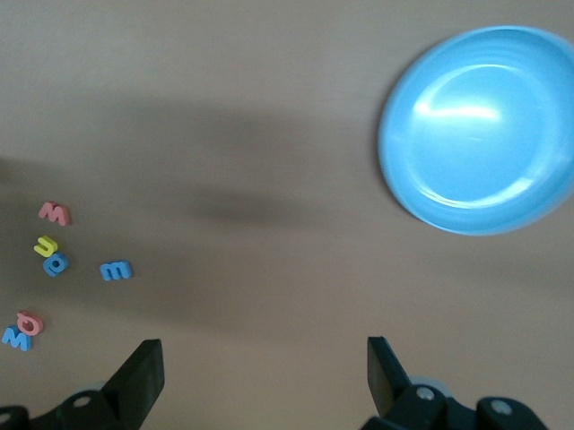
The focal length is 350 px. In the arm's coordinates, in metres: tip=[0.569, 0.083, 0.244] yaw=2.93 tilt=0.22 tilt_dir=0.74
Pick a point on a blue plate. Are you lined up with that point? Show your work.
Blue plate: at (480, 130)
Spot straight below the gripper: (305, 205)
Gap right in the image ≈ 0.178 m
Gap up in the image ≈ 0.084 m
Image right, in the arm's axes = (cos(yaw), sin(yaw)) = (cos(2.93), sin(2.93)) = (-0.978, 0.210)
Image up, in the arm's axes = (-sin(yaw), cos(yaw)) = (-0.210, -0.978)
Move = gap right · image right + gap up · image up = 0.178 · (-0.978, 0.210) + 0.084 · (-0.210, -0.978) = (-0.192, -0.045) m
Target = tip + move = (0.569, 0.083) + (-0.192, -0.045) = (0.377, 0.038) m
Distance to move = √((-0.192)² + (-0.045)²) = 0.197 m
Lined up (within 0.02 m)? 0.197 ≥ 0.02, so no
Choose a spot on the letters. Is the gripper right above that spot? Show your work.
Letters: at (117, 270)
Spot straight below the gripper: (305, 205)
Gap right in the image ≈ -0.244 m
Gap up in the image ≈ -0.091 m
Image right, in the arm's axes = (cos(yaw), sin(yaw)) = (cos(2.93), sin(2.93)) = (-0.978, 0.210)
Image up, in the arm's axes = (-sin(yaw), cos(yaw)) = (-0.210, -0.978)
Move = gap right · image right + gap up · image up = -0.244 · (-0.978, 0.210) + (-0.091) · (-0.210, -0.978) = (0.258, 0.038) m
Target = tip + move = (0.569, 0.083) + (0.258, 0.038) = (0.827, 0.121) m
Distance to move = √(0.258² + 0.038²) = 0.261 m
Lined up (within 0.02 m)? 0.261 ≥ 0.02, so no
